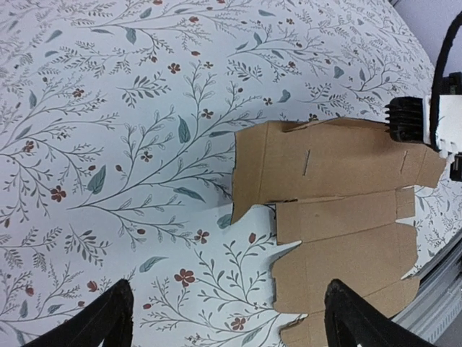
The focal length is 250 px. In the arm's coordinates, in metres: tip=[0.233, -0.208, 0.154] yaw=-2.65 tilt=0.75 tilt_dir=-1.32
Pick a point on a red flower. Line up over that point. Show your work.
Red flower: pixel (186, 277)
Spot straight below the gripper: (195, 264)
Offset right in the image ≈ -0.010 m
Offset up in the image ≈ -0.014 m
Image right, in the arm's axes = (cos(yaw), sin(yaw)) = (cos(-2.65), sin(-2.65)) = (-0.882, -0.472)
Image up, in the arm's axes = (-sin(yaw), cos(yaw)) = (0.472, -0.882)
Move = offset right × image right + offset up × image up = -0.010 × (-0.882, -0.472) + (-0.014) × (0.472, -0.882) = (0.002, 0.017) m
Goal = tip + move = (0.233, -0.208) + (0.002, 0.017) = (0.235, -0.191) m
Length of the move = √(0.002² + 0.017²) = 0.017 m
Lined up to begin with (within 0.02 m)? 0.017 < 0.02, so yes
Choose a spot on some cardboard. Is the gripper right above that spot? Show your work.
Cardboard: pixel (337, 178)
Spot straight below the gripper: (195, 264)
Offset right in the image ≈ 0.160 m
Offset up in the image ≈ 0.094 m
Image right, in the arm's axes = (cos(yaw), sin(yaw)) = (cos(-2.65), sin(-2.65)) = (-0.882, -0.472)
Image up, in the arm's axes = (-sin(yaw), cos(yaw)) = (0.472, -0.882)
Move = offset right × image right + offset up × image up = 0.160 × (-0.882, -0.472) + 0.094 × (0.472, -0.882) = (-0.097, -0.158) m
Goal = tip + move = (0.233, -0.208) + (-0.097, -0.158) = (0.136, -0.366) m
Length of the move = √((-0.097)² + (-0.158)²) = 0.185 m
Lined up (within 0.02 m)? 0.185 ≥ 0.02, so no
